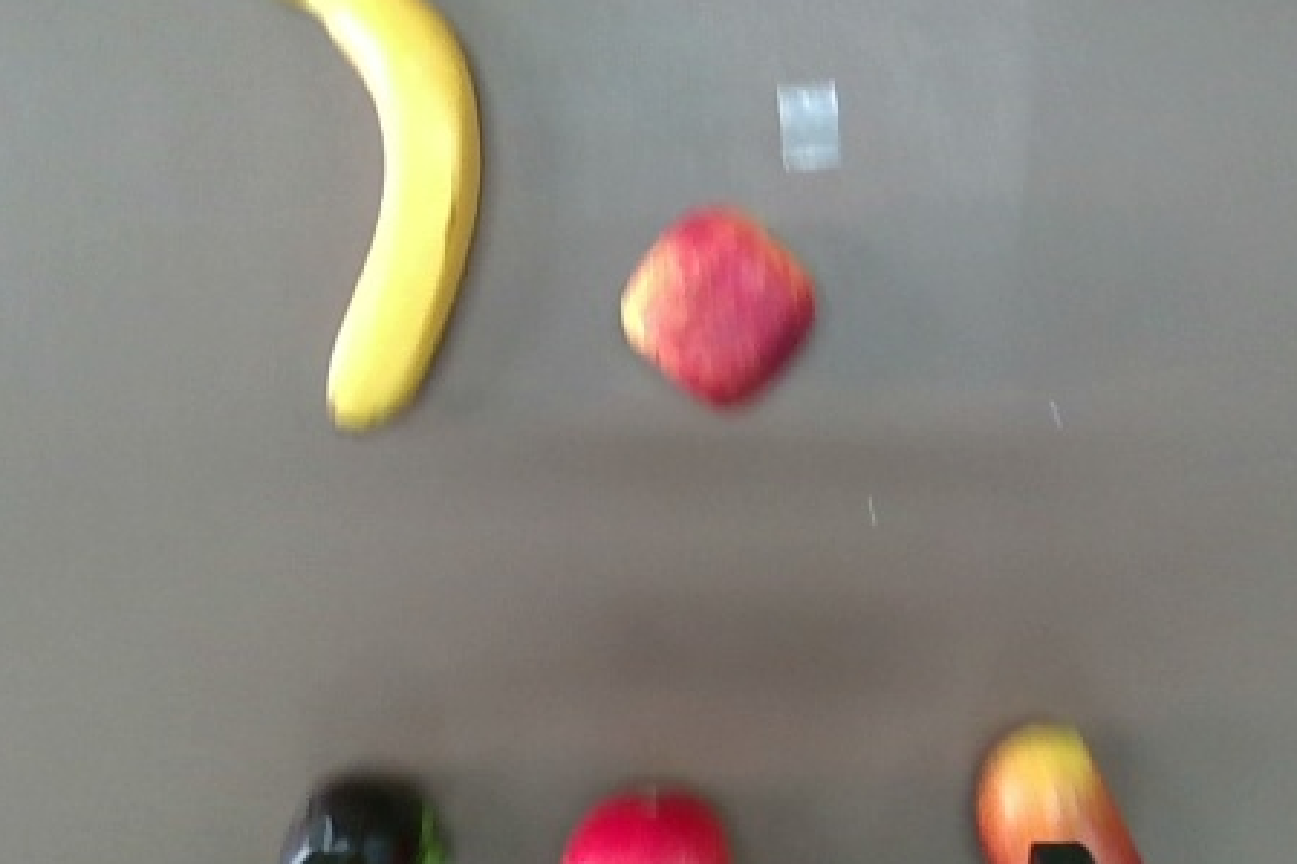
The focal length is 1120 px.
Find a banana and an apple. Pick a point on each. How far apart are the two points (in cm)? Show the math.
Banana: pixel (408, 180), depth ~ 43.9 cm
Apple: pixel (714, 307), depth ~ 42.6 cm
Offset across the image ~ 13.2 cm
Depth offset = 43.9 - 42.6 = 1.3 cm
Straight-line distance = sqrt(offset across the image**2 + depth offset**2) = sqrt(13.2**2 + 1.3**2) = 13.3 cm
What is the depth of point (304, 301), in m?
0.480
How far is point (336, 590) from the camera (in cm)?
50.4
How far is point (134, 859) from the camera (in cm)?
53.0
